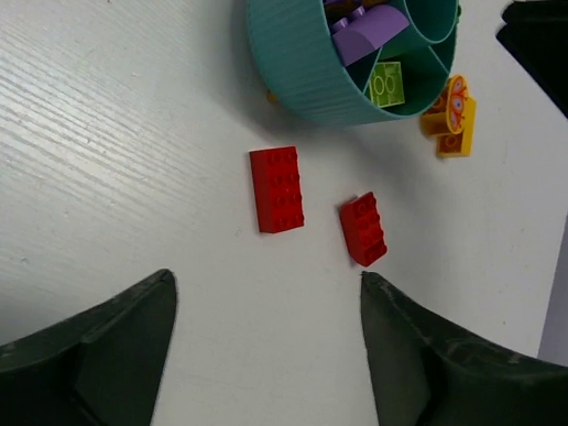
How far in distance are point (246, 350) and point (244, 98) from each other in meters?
0.19

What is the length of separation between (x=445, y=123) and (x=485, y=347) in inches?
16.39

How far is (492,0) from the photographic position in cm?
56.7

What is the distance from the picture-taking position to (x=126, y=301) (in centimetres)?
10.9

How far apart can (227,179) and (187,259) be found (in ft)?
0.21

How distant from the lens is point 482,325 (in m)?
0.58

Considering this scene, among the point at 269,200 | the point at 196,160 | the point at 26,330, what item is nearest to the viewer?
the point at 26,330

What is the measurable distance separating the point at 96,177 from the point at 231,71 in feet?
0.41

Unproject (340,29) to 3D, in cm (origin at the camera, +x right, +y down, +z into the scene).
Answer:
(3.2, -10.3, 24.6)

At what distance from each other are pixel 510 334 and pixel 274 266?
47.8cm

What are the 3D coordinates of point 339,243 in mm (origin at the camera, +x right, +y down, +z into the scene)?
(51, 29, 399)

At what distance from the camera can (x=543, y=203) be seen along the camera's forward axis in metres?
0.70

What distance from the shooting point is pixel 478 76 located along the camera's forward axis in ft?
1.80

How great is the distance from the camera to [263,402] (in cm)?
34.8

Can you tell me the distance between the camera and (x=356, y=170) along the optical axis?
0.41 meters

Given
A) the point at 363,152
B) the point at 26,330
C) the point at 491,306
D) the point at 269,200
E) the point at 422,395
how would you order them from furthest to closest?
the point at 491,306 > the point at 363,152 > the point at 269,200 > the point at 26,330 > the point at 422,395

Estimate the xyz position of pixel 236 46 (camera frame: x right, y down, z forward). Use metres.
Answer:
(-0.035, -0.122, 0.323)

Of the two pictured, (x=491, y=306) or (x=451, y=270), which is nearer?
(x=451, y=270)

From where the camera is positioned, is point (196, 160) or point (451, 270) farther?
point (451, 270)

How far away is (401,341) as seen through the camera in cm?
9.4

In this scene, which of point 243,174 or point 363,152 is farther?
point 363,152

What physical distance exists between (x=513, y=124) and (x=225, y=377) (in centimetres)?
54.0

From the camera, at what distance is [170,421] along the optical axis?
296mm
